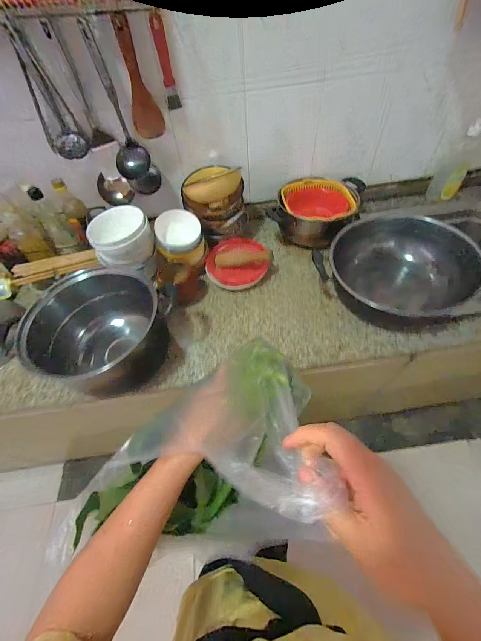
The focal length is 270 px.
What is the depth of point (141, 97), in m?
0.616
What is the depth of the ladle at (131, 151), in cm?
65.1
